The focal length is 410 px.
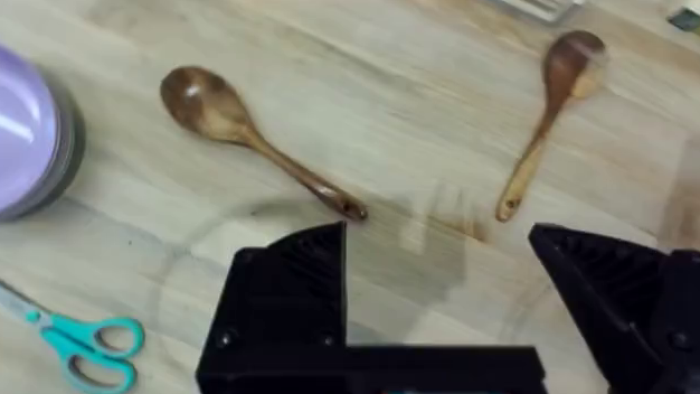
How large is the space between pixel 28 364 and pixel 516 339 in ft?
1.682

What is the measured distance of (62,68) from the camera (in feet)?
1.454

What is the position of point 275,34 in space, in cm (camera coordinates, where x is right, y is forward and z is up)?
(-8.4, 46.5, 18.5)

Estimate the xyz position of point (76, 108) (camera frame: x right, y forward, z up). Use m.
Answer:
(-0.295, 0.440, 0.096)

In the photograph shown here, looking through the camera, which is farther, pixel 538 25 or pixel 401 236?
pixel 538 25

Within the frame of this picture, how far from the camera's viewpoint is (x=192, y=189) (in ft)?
1.444

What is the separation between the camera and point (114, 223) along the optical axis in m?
0.431

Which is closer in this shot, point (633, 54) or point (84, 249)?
point (84, 249)

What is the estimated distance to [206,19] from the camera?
1.513ft

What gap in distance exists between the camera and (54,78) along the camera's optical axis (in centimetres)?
44.1

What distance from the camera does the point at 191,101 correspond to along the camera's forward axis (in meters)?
0.429

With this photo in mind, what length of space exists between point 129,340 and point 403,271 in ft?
0.974

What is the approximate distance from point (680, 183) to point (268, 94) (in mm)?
491

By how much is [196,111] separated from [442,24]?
0.975 ft

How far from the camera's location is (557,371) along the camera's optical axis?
0.449 metres

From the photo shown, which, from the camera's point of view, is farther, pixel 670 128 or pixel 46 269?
pixel 670 128

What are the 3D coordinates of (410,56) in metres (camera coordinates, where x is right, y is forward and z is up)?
(0.071, 0.474, 0.162)

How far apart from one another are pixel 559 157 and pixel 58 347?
1.888 feet

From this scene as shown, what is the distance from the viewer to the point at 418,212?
456mm

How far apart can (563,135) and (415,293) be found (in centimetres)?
25.2

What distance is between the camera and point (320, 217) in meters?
0.447

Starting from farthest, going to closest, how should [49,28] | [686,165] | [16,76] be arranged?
[686,165]
[49,28]
[16,76]

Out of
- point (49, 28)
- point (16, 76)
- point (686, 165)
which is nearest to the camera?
point (16, 76)
